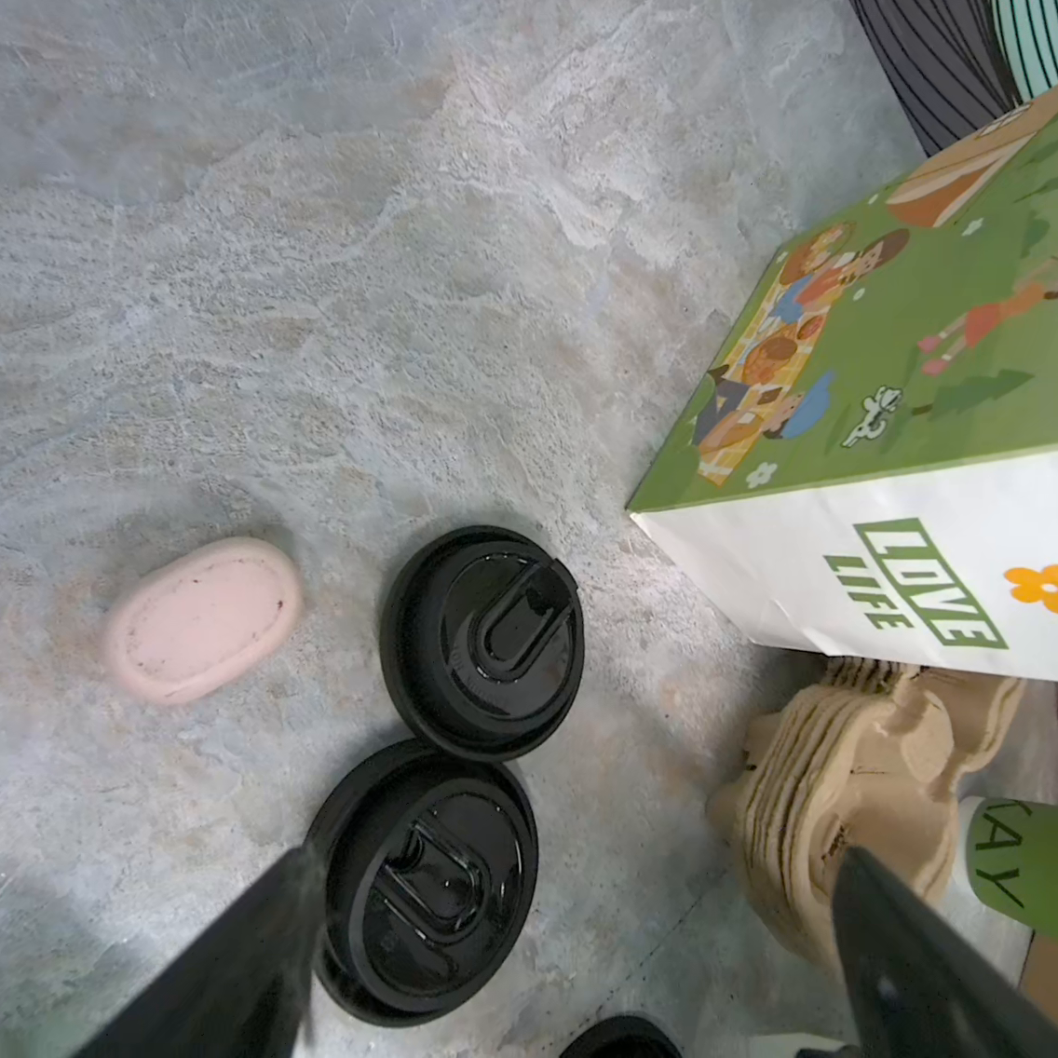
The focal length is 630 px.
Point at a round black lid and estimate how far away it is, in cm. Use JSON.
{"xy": [482, 621], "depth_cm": 24.0}
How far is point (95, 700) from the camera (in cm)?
20.0
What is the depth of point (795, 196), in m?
0.412
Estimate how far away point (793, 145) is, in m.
0.416
